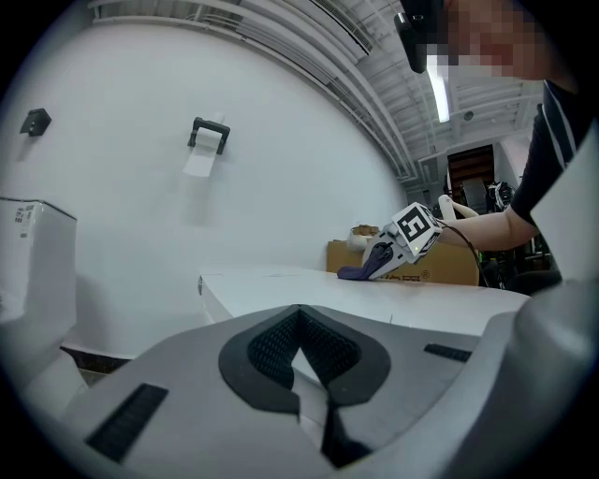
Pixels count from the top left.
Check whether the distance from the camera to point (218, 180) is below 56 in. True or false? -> True.
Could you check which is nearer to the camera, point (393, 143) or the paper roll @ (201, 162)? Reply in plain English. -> The paper roll @ (201, 162) is closest.
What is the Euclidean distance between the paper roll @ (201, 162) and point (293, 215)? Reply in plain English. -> Roughly 21.4 in.
